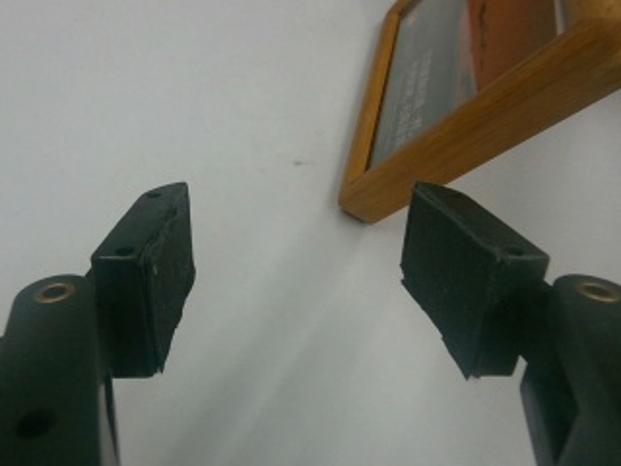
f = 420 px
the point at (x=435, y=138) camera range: 15.7 centimeters
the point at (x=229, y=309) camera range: 17.8 centimeters
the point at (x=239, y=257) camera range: 19.2 centimeters
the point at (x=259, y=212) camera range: 20.7 centimeters
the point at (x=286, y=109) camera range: 25.0 centimeters
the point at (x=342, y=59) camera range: 28.5 centimeters
